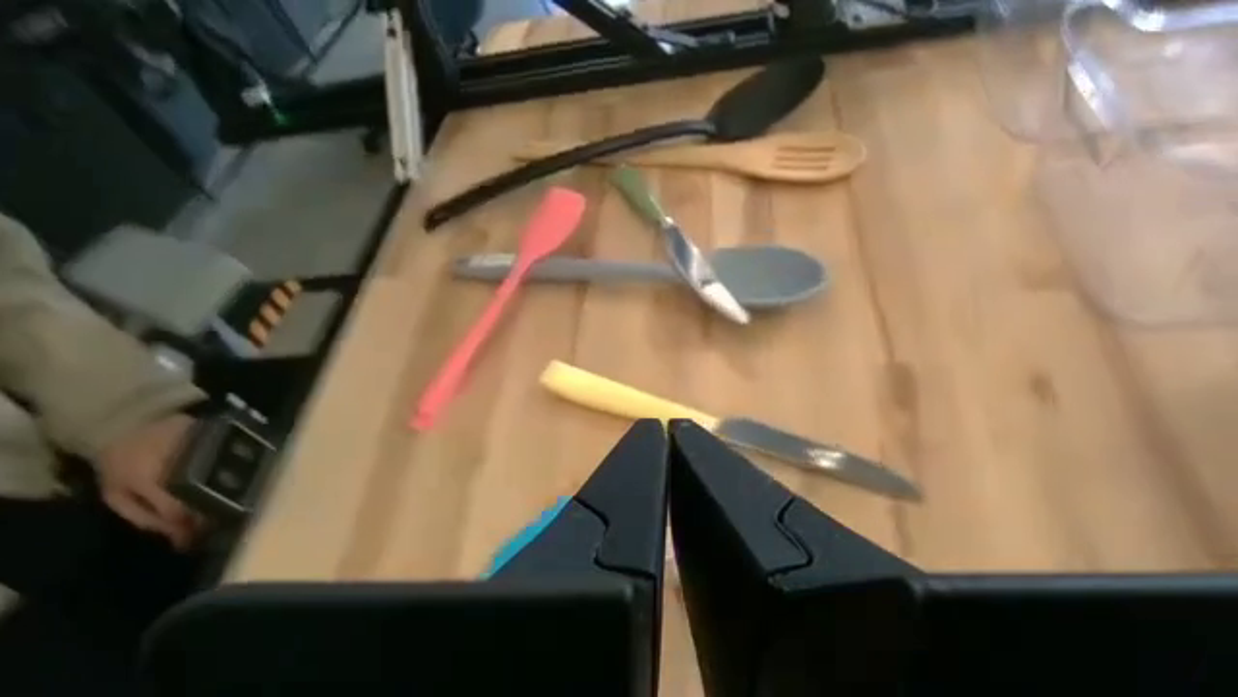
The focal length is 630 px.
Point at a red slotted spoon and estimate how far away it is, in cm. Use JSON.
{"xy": [561, 210], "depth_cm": 45.9}
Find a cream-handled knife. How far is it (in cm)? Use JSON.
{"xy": [573, 384], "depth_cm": 37.6}
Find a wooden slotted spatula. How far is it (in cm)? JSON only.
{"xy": [801, 157], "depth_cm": 47.5}
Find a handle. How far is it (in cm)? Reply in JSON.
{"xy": [677, 128], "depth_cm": 51.5}
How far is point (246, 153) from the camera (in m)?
0.691
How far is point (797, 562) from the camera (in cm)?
6.1
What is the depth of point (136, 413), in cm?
39.7
